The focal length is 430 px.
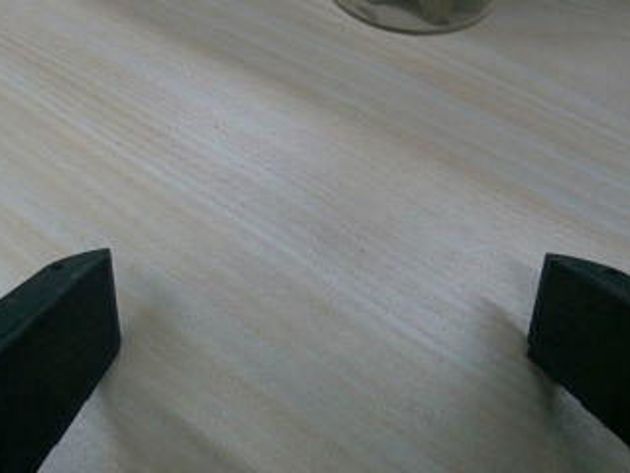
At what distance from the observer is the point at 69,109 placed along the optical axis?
0.12m

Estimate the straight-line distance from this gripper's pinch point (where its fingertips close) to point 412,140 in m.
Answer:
0.05

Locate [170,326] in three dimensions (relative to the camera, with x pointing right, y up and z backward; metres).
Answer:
(-0.034, -0.021, -0.098)

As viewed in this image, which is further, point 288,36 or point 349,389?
point 288,36

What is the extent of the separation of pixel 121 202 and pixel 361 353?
0.240 feet

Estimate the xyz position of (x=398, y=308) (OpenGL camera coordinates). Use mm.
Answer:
(20, -17, -103)

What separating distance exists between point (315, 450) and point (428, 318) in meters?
0.04

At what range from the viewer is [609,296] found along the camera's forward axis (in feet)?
0.23

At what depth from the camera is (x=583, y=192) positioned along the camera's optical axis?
122 millimetres

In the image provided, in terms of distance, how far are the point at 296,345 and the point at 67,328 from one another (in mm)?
50

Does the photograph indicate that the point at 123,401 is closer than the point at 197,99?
Yes

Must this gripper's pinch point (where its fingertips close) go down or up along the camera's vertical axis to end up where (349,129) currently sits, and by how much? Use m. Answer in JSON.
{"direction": "up", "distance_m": 0.038}

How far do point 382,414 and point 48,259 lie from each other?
3.48 inches

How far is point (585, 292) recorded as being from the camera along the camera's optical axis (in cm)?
7.5

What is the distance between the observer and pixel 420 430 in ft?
0.30

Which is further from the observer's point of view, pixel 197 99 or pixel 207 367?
pixel 197 99

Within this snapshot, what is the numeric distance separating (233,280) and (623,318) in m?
0.08

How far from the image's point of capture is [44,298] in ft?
0.19

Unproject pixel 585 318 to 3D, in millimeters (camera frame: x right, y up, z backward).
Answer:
(46, -14, -76)

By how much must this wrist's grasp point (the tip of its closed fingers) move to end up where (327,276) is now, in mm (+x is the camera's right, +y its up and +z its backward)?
(3, -3, 7)

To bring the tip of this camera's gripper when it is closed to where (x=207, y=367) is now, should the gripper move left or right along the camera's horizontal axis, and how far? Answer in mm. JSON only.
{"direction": "left", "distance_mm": 24}

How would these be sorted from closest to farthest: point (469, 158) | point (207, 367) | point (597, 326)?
1. point (597, 326)
2. point (207, 367)
3. point (469, 158)

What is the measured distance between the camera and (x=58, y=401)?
61mm

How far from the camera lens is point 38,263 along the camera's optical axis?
0.10 metres

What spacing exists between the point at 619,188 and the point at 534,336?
5.7 cm

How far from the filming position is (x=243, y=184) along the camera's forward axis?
0.12 meters

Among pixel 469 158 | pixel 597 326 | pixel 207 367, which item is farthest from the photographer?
pixel 469 158
